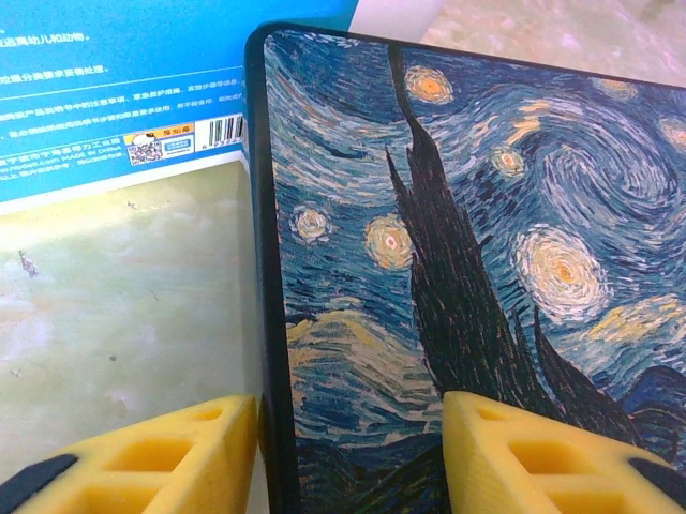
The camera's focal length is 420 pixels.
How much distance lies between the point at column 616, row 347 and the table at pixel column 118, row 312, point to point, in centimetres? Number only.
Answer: 17.1
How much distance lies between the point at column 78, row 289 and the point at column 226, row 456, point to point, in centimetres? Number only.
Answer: 12.7
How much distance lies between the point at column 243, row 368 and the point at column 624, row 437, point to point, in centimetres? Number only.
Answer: 12.8
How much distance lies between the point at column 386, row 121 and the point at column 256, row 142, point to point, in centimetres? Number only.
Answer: 4.0
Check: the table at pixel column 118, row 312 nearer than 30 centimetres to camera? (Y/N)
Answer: Y
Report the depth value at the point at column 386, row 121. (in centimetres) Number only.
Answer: 12.6
